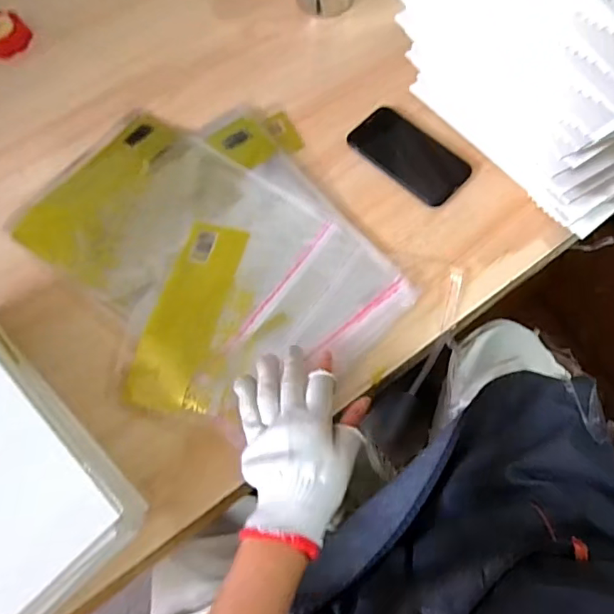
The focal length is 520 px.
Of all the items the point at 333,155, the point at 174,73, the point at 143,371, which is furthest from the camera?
the point at 174,73

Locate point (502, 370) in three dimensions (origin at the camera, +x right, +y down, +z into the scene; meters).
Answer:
(0.247, 0.078, 0.624)

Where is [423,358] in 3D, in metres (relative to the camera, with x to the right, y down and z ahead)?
(0.127, 0.054, 0.546)

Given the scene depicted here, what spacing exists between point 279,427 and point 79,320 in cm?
27.7

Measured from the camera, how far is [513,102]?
56.3 cm

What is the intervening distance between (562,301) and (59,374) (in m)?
1.103

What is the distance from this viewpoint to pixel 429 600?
43.2 cm

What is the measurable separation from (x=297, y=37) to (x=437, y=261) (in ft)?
1.234

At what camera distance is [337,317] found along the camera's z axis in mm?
573

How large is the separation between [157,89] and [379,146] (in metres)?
0.312

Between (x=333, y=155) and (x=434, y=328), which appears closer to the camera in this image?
(x=434, y=328)

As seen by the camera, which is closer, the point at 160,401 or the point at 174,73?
the point at 160,401

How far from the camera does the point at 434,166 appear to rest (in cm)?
69.5

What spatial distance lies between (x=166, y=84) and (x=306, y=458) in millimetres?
525

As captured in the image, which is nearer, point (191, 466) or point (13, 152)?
point (191, 466)

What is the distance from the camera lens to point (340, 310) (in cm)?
57.5

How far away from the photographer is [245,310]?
0.585 m

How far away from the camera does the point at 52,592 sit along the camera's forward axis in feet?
1.486

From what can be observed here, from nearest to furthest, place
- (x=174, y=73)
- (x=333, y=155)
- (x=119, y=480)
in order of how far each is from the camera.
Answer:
(x=119, y=480), (x=333, y=155), (x=174, y=73)

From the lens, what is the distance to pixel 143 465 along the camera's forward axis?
540 mm

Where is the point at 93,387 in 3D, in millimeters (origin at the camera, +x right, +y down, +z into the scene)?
(-206, 78, 578)

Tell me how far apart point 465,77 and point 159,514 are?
56.6cm

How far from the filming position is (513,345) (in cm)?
64.4
